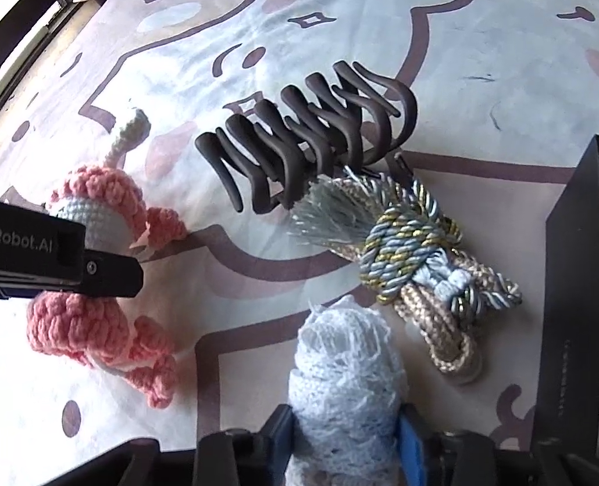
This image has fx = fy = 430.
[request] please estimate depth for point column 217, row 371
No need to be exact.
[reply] about 19 cm
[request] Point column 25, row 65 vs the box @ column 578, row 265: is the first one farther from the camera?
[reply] yes
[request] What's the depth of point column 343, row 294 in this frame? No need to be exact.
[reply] about 20 cm
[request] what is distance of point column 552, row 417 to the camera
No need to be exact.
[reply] about 13 cm
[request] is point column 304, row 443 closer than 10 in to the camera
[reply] yes
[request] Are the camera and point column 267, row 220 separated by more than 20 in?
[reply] no
